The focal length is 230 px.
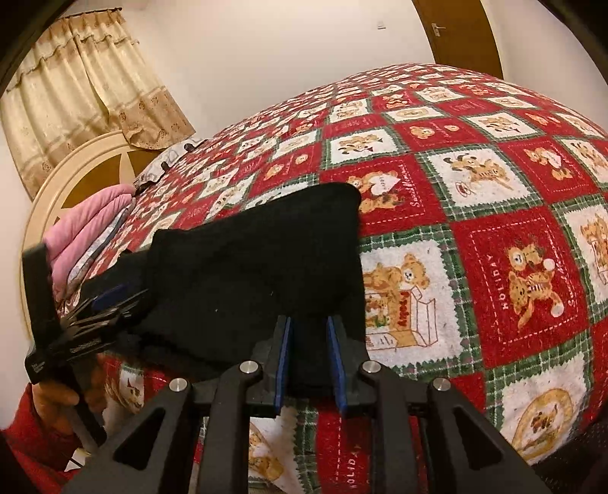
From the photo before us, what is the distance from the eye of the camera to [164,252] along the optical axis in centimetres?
19.9

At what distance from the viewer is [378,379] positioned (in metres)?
0.068

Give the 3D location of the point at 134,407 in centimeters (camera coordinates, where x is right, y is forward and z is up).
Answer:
(-17.6, 15.5, -15.0)

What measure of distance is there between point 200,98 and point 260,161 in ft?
7.790

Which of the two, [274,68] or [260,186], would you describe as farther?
[274,68]

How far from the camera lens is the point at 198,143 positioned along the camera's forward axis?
130.2 centimetres

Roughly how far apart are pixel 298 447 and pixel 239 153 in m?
0.594

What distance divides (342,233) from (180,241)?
0.150m

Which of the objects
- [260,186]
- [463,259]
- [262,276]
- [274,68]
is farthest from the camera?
[274,68]

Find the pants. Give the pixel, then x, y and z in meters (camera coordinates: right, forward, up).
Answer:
[258, 262], at (-0.032, 0.156, -0.001)

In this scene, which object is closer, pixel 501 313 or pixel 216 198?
pixel 501 313

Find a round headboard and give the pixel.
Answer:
[57, 182]

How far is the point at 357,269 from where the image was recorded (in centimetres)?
13.7

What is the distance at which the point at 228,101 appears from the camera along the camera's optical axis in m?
1.894

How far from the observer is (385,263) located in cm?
14.0

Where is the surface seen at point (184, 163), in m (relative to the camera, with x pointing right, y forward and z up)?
(-0.588, 0.948, 0.472)

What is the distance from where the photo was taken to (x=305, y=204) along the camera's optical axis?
0.159 metres

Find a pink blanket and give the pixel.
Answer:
[87,232]

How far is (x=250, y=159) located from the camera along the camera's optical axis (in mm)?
429

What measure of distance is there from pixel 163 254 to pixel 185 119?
2.138 meters
